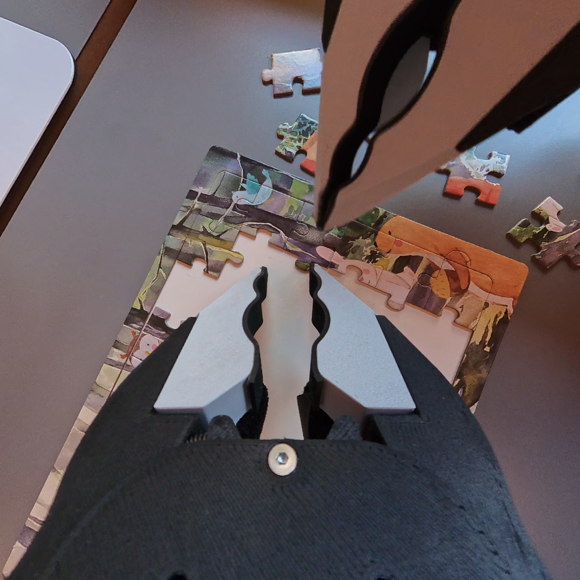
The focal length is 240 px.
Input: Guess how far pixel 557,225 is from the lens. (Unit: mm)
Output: Pixel 557,225 sits about 146 mm away.
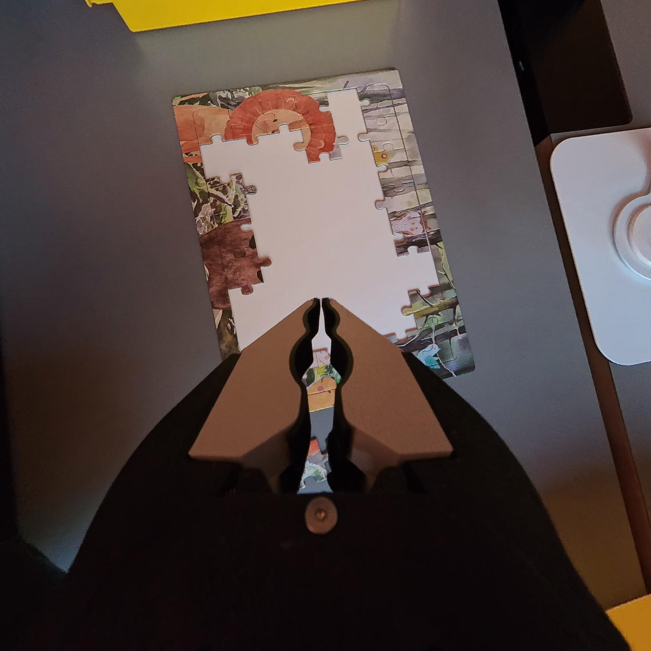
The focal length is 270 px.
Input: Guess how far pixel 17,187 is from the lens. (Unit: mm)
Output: Pixel 17,187 sits about 230 mm away.
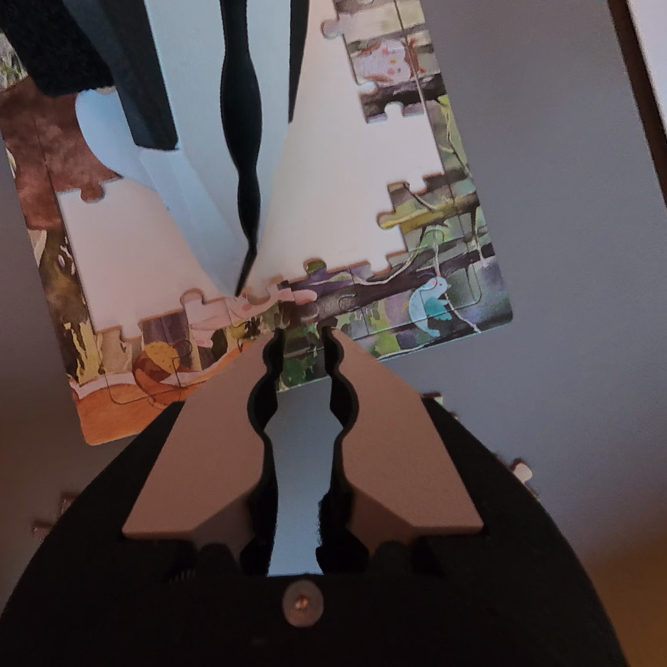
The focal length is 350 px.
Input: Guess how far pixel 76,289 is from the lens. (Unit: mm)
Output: Pixel 76,289 sits about 154 mm away.
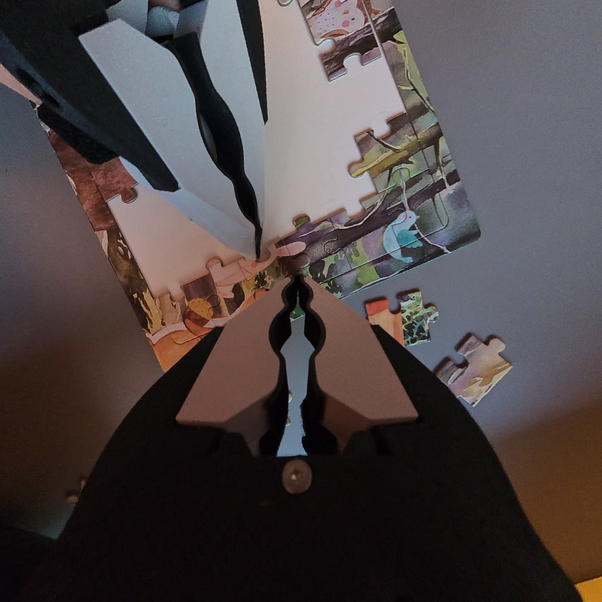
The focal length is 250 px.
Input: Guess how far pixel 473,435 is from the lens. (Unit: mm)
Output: Pixel 473,435 sits about 61 mm away.
